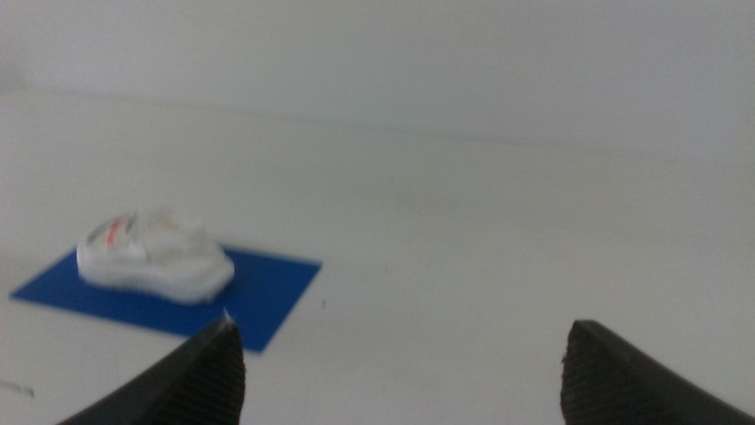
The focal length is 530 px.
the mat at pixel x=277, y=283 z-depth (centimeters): 39.4
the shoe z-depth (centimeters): 37.1
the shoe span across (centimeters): 6.3
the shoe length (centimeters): 10.8
